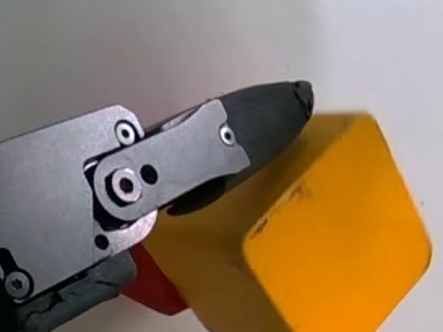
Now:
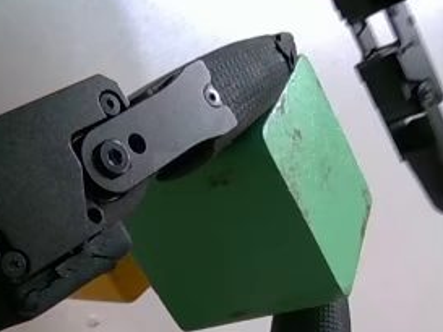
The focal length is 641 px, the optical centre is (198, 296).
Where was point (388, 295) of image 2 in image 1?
out of view
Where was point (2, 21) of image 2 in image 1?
out of view
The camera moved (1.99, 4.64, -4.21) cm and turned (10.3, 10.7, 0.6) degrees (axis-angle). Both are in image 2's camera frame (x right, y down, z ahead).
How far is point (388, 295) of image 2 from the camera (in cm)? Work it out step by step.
In image 1: out of view, so can't triangulate
Depth ~ 47.1 cm
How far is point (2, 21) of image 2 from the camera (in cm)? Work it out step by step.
In image 1: out of view, so can't triangulate
Depth ~ 26.5 cm
